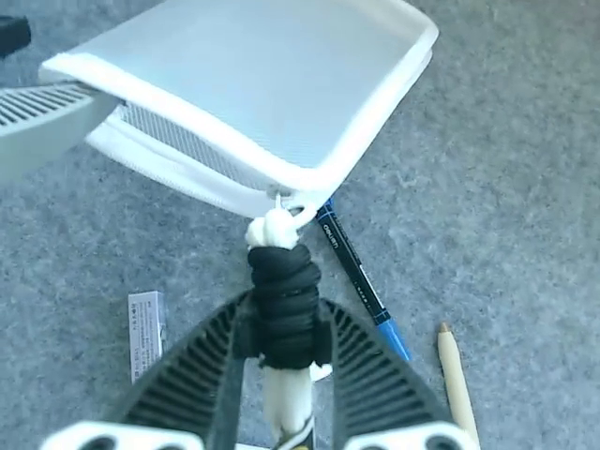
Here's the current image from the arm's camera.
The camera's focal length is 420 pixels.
Prompt: Point (505, 369) and point (77, 255): distance? Measure in inches. Tell me briefly.
Response: Looks like 9.9 inches.

Prompt: Point (420, 346) and point (454, 368): distance? Measure in inches. Tell me briefly.
Response: Looks like 0.8 inches.

Prompt: Point (471, 148) and point (412, 365): distance? Measure in inches. Tell me briefly.
Response: Looks like 5.6 inches.

Prompt: What's the distance from my viewpoint to point (454, 368)? Measure in inches. Tell me briefly.
Response: Estimated at 9.2 inches.

Prompt: Can you tell how far point (412, 365) is from the camera? Measure in inches. Tell me briefly.
Response: 9.4 inches or so.

Prompt: Next: point (77, 255) or point (471, 148), which is closer to the camera? Answer in a sentence.
Response: It looks like point (77, 255) is nearer.

